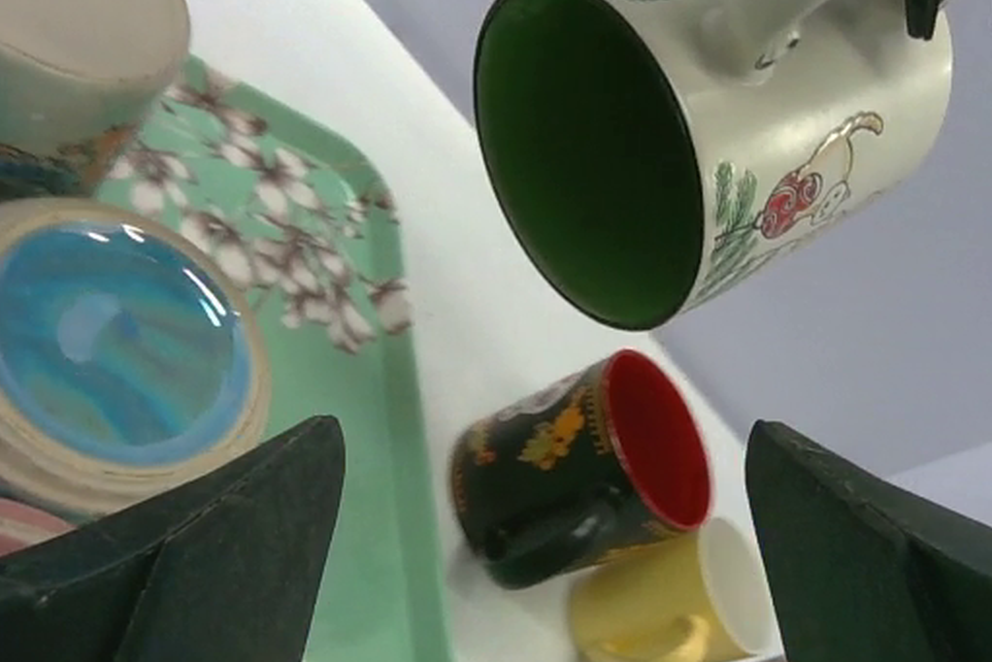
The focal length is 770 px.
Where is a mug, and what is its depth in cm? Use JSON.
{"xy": [699, 98], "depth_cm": 17.2}
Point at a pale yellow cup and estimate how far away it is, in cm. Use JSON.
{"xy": [682, 604], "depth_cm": 40.8}
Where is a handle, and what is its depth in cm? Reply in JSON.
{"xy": [661, 657], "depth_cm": 38.5}
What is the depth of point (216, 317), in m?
0.20
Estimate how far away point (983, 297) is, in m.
0.68
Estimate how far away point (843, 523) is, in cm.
10.0
